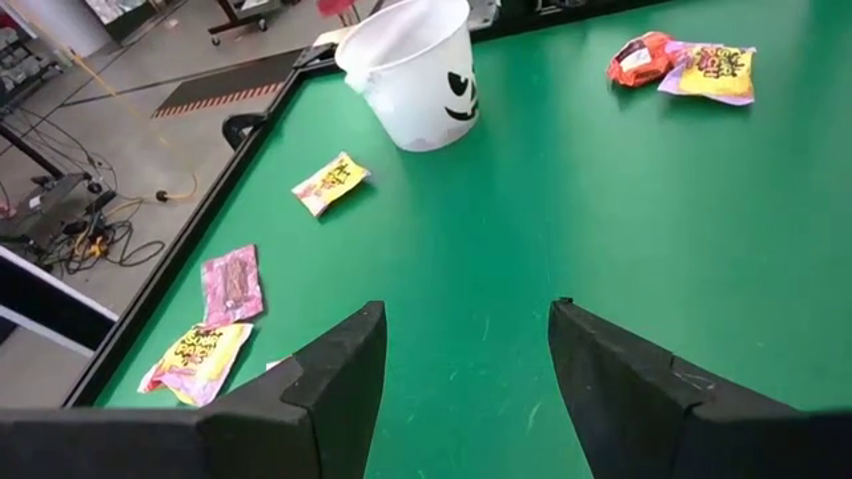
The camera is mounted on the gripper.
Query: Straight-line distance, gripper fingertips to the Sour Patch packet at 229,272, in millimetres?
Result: That's about 413 mm.
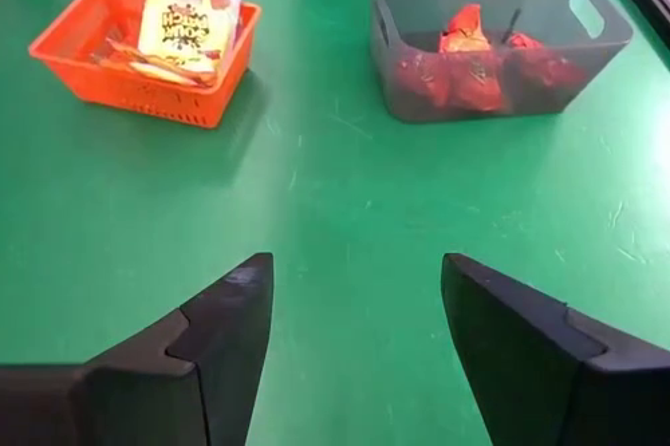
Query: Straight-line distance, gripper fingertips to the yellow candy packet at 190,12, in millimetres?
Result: That's about 314 mm.
